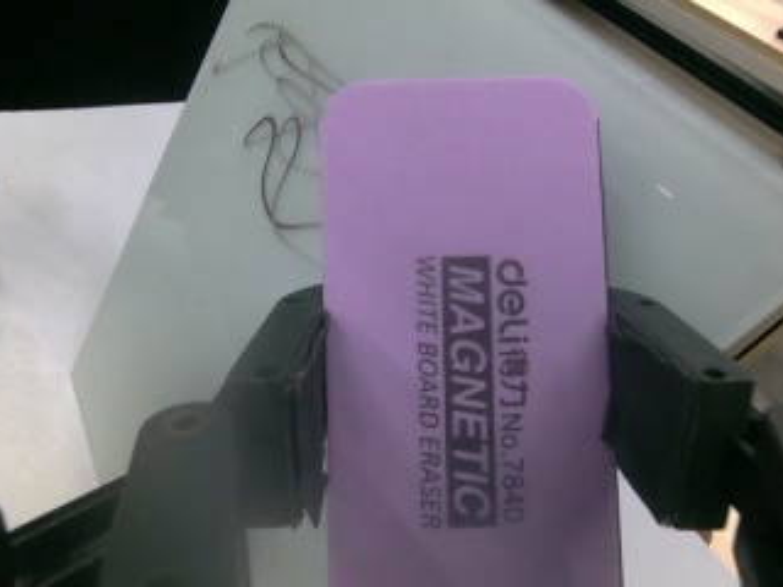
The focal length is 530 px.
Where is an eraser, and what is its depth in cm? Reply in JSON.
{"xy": [471, 497], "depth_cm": 8.2}
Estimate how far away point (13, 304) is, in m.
0.337
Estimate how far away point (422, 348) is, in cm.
8.5
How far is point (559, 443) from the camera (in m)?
0.083
